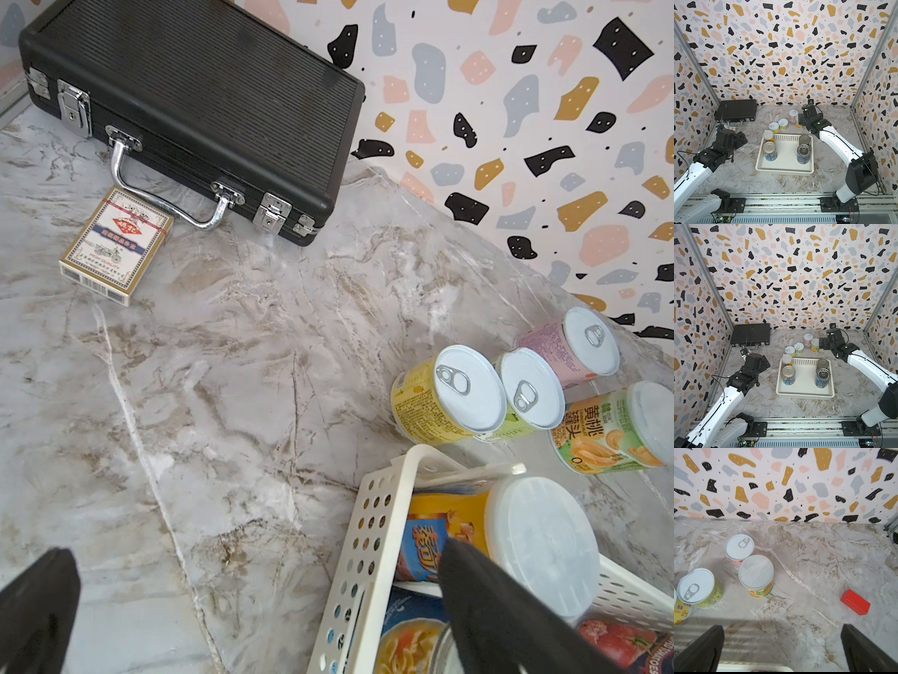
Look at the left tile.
the point at (x=648, y=216) or the point at (x=225, y=200) nearer to camera
Return JSON. Answer: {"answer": "point at (x=225, y=200)"}
Which of the point at (x=34, y=569) and the card packet at (x=116, y=244) is at the greater distance from the camera? Return JSON. Answer: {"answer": "card packet at (x=116, y=244)"}
Can you measure the black briefcase at (x=194, y=110) to the card packet at (x=116, y=244) (cm)? Return JSON. Answer: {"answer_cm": 13.6}
is the black briefcase at (x=194, y=110) further away than 10 centimeters from cam
Return JSON. Answer: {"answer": true}
Check: the point at (x=428, y=324) nearer than 30 centimeters to camera? Return JSON. Answer: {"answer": false}
How far off is the point at (x=83, y=426) from whoever took this picture (cm)? Return JSON. Answer: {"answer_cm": 24.1}
Is the point at (x=132, y=608) further back in the scene than the point at (x=557, y=361)? Return JSON. Answer: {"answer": false}
